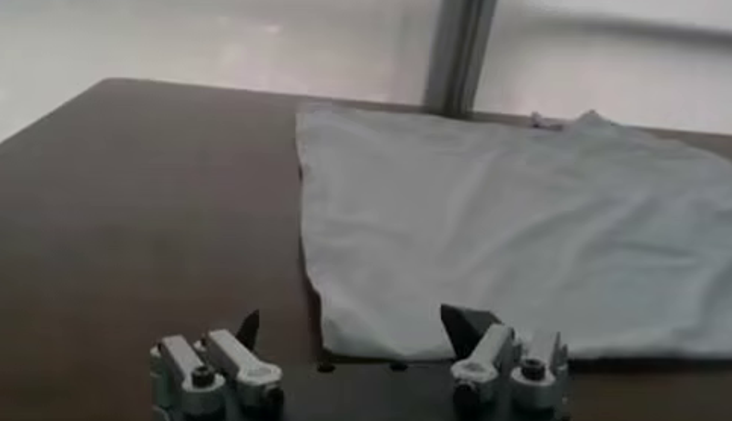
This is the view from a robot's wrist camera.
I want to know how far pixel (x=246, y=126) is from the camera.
55.3 centimetres, roughly.
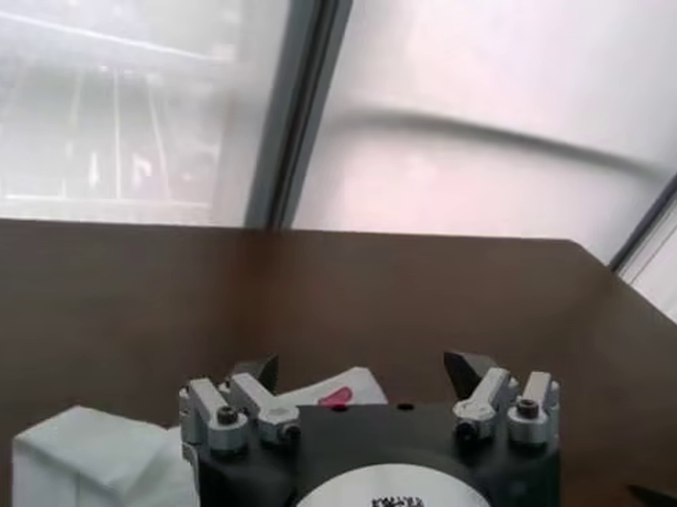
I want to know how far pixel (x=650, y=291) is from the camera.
166.4 centimetres, roughly.
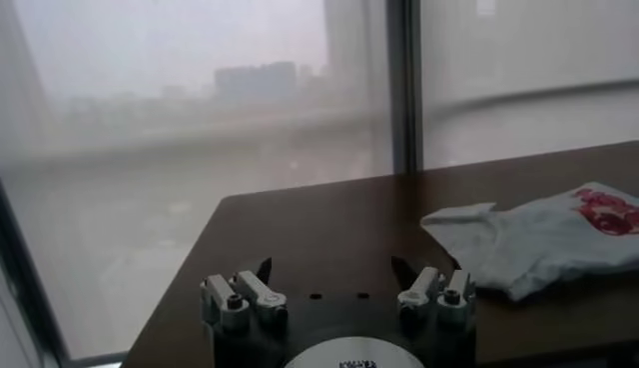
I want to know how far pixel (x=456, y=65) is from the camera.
99.6 centimetres, roughly.
